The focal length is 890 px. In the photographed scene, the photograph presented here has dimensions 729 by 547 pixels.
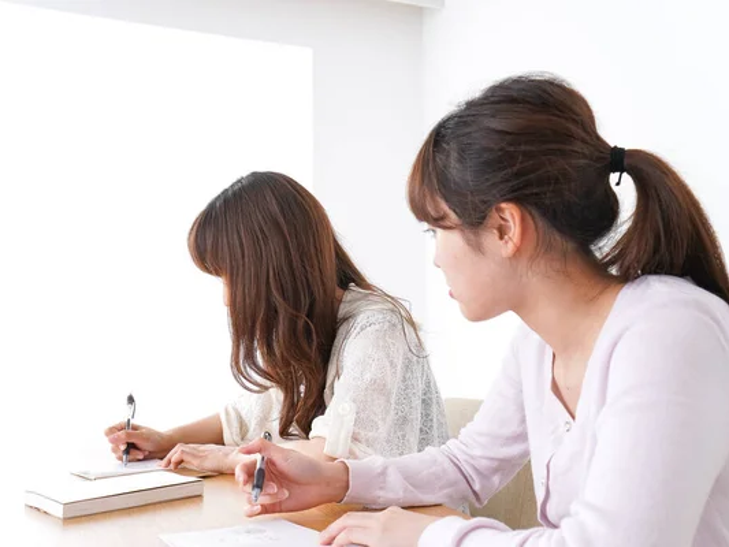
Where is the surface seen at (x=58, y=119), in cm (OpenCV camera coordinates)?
(-123, -62, 358)

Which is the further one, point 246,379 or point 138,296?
point 138,296

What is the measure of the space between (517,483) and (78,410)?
2.31 m

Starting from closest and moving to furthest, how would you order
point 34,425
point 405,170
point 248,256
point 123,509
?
point 123,509
point 248,256
point 34,425
point 405,170

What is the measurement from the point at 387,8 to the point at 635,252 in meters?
3.36

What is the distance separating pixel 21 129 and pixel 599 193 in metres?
2.94

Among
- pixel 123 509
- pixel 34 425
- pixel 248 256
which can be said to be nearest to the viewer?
pixel 123 509

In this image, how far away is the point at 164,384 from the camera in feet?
12.2

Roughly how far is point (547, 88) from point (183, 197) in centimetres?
285

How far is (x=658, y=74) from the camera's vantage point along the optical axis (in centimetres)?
316

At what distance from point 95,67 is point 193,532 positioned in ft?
9.46

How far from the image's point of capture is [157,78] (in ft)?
12.4

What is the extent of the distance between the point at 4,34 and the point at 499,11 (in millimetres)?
2050

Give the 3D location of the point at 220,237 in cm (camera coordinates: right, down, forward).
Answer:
(-31, -8, 191)

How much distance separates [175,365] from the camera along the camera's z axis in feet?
12.3

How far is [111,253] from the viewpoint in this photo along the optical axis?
3.64m

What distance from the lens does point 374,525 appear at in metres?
1.09

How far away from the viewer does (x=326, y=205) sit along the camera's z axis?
403 cm

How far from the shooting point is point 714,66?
2940 mm

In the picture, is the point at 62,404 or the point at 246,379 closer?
the point at 246,379

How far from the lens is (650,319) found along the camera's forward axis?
0.99 m

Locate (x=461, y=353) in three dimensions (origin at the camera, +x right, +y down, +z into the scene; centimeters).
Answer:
(45, 37, 410)

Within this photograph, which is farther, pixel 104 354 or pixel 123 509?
pixel 104 354
